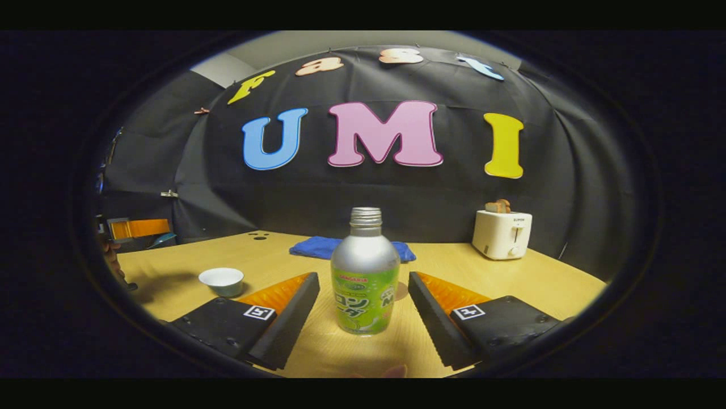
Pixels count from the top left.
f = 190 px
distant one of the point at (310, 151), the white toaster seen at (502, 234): The point at (310, 151).
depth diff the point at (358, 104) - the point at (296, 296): 0.450 meters.
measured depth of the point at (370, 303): 0.153 meters.
